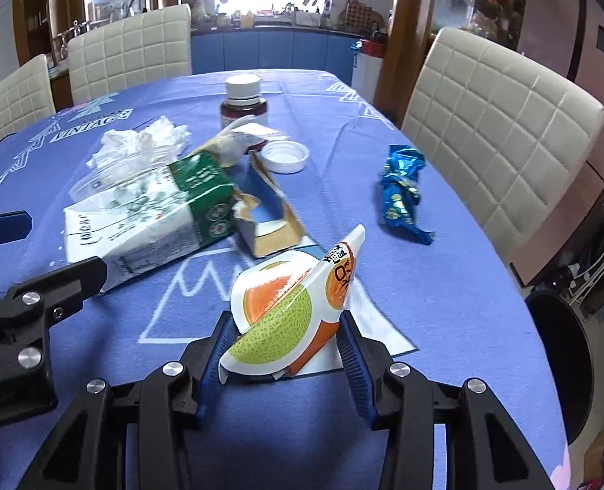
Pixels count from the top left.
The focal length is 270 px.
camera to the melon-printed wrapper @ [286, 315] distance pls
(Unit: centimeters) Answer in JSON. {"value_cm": 9.6}
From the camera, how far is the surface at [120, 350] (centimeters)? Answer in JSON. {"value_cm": 11.2}
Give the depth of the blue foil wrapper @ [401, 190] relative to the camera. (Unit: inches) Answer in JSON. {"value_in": 7.2}
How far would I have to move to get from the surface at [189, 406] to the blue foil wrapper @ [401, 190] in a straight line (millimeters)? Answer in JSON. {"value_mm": 181}
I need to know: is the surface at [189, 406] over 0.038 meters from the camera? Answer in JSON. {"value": true}
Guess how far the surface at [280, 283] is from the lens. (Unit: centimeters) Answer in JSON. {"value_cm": 12.2}
